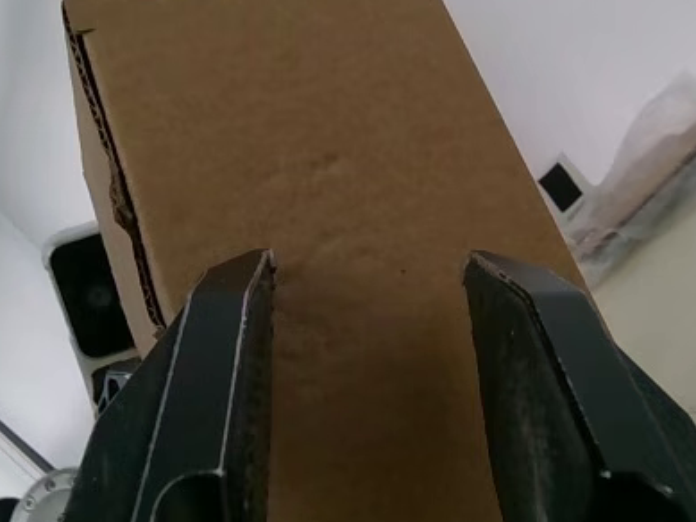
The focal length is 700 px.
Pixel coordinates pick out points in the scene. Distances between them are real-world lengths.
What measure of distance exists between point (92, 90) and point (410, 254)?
0.056m

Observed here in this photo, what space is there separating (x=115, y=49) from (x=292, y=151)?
0.032 meters

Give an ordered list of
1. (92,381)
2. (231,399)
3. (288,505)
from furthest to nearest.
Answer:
(92,381)
(288,505)
(231,399)

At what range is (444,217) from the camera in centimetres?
11.4

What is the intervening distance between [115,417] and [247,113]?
0.196ft

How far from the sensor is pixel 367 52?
0.397 feet

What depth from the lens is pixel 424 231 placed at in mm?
113

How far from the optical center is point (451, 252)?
112mm

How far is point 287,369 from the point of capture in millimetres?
100

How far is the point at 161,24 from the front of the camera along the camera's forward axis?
11.1 centimetres

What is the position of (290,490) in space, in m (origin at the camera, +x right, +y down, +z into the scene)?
(-0.008, 0.031, 0.095)

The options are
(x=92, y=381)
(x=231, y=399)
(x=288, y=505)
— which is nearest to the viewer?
(x=231, y=399)

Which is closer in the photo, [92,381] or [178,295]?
[178,295]

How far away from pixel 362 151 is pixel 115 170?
0.039m

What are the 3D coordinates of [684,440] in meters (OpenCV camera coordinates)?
(0.030, 0.016, 0.063)

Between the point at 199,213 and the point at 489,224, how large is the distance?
0.047 meters

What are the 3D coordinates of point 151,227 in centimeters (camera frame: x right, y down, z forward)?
(-2.9, -0.5, 10.0)

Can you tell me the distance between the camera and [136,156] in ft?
0.338

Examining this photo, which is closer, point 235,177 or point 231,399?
point 231,399

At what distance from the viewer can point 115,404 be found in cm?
6.7

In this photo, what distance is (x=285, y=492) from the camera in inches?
3.73

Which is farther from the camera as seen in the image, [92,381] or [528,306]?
[92,381]

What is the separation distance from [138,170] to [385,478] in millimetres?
57
